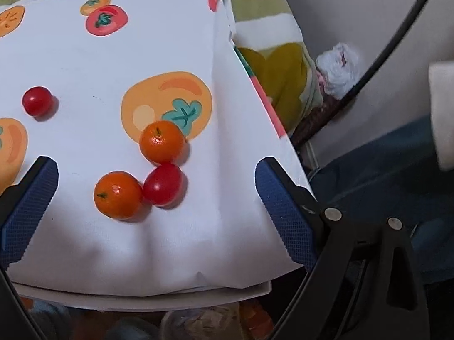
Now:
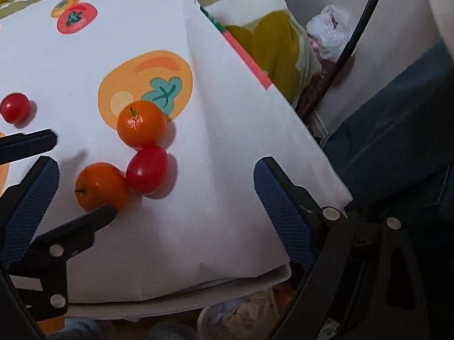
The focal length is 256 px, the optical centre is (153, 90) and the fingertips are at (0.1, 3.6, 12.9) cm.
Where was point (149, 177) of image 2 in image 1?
[164, 192]
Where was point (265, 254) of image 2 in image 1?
[253, 269]
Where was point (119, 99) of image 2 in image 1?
[142, 112]
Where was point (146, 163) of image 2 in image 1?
[163, 179]
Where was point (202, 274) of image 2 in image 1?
[197, 280]
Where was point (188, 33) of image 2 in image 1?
[214, 62]
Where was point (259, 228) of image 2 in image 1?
[252, 245]
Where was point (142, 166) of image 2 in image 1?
[159, 181]
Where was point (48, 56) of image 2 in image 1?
[75, 54]
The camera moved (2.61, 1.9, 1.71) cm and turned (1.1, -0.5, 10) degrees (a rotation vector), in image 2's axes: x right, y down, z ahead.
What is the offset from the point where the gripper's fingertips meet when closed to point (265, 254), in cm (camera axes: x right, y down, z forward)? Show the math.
Match in image 1: (253, 269)
Lens distortion: too large to triangulate
Estimated depth ≈ 11.5 cm
Right of the camera ≈ 6.5 cm
Down from the camera ≈ 9.5 cm
From the fingertips = (right, down, depth) - fingertips = (6.5, 9.5, 11.5) - (0.1, 3.6, 12.9) = (6.4, 5.9, -1.4) cm
Between the fingers? no
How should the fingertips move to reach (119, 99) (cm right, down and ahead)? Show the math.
Match in image 1: (142, 112)
Lens distortion: small
Corrected for the turn = (142, 112) rotated by (-1.1, 0.5, -10) degrees = (149, 118)
Parallax in x = 149 - 119 = 30 px
Pixels from centre = 149 - 153 = -4 px
Depth = (focal length · move right - pixels from centre · move ahead) / parallax = (256 · 2.61 - (-4) · 1.71) / 30 = (668.16 - (-6.84)) / 30 = 675 / 30 = 22.5 cm
Right of the camera = (x - centre x) · depth / focal length = (119 - 153) · 22.5 / 256 = -3.0 cm
Down from the camera = (y - centre y) · depth / focal length = (99 - 90) · 22.5 / 256 = 0.8 cm
From the fingertips = (right, down, depth) - fingertips = (-3.0, 0.8, 22.5) - (0.1, 3.6, 12.9) = (-3.1, -2.8, 9.6) cm
Between the fingers? no
